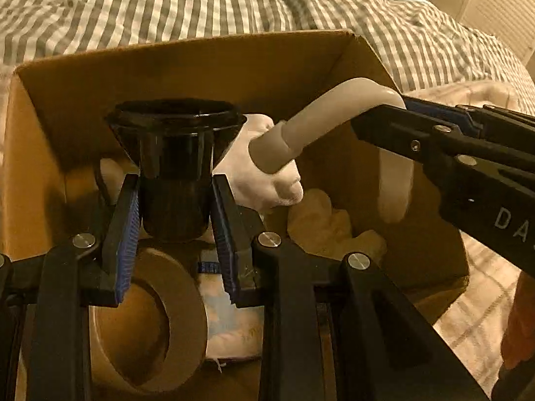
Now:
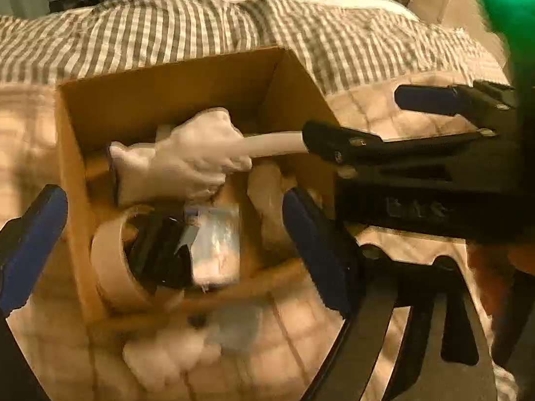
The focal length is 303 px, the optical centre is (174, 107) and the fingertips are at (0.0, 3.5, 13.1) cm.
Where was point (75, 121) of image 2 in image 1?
[48, 119]
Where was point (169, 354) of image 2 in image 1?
out of view
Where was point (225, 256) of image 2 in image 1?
[252, 324]
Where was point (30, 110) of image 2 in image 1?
out of view
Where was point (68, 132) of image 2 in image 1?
[35, 135]
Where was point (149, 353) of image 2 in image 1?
out of view
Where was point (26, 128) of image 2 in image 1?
out of view
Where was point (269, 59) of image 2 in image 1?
[330, 46]
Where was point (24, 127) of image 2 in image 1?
out of view
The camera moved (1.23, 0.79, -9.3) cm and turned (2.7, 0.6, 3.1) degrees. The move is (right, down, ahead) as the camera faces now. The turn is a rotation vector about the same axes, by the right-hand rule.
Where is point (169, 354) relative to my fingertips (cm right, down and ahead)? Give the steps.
In image 1: out of view, so can't triangulate
Depth ≈ 17.2 cm
Right of the camera ≈ -0.4 cm
Down from the camera ≈ 18.8 cm
Offset = (right, down, depth) − fingertips = (-0.4, 18.8, 17.2) − (0.0, 3.5, 13.1) = (-0.4, 15.3, 4.1) cm
Is that point where the fingertips would close? no
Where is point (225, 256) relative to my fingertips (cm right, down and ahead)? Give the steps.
In image 1: (252, 324)
Lens distortion: too large to triangulate
Depth ≈ 23.2 cm
Right of the camera ≈ 4.3 cm
Down from the camera ≈ 12.7 cm
Offset = (right, down, depth) − fingertips = (4.3, 12.7, 23.2) − (0.0, 3.5, 13.1) = (4.3, 9.2, 10.1) cm
Is that point where the fingertips would close? no
